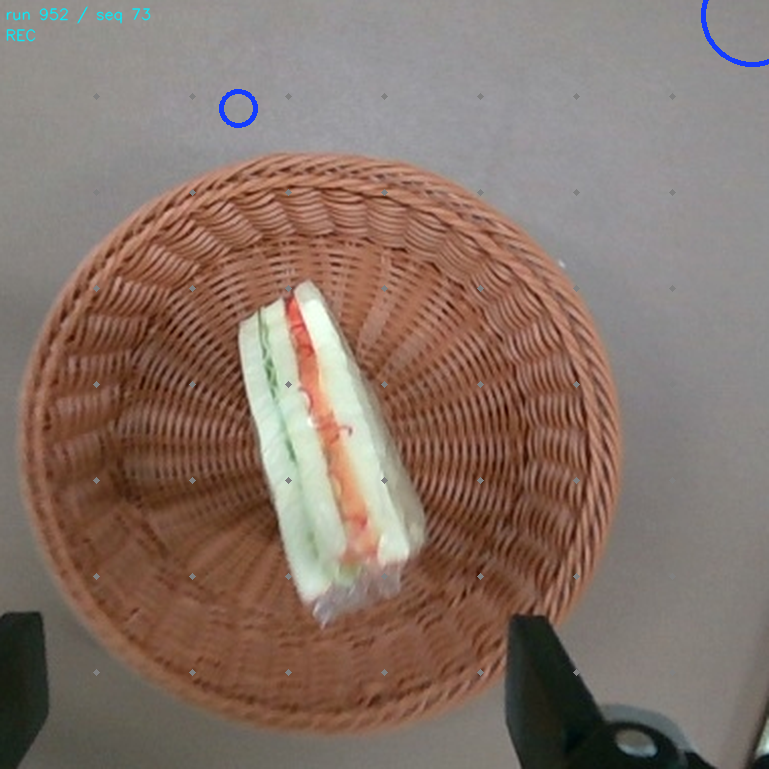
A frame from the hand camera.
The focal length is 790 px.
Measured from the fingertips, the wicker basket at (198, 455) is 27.0 centimetres away.
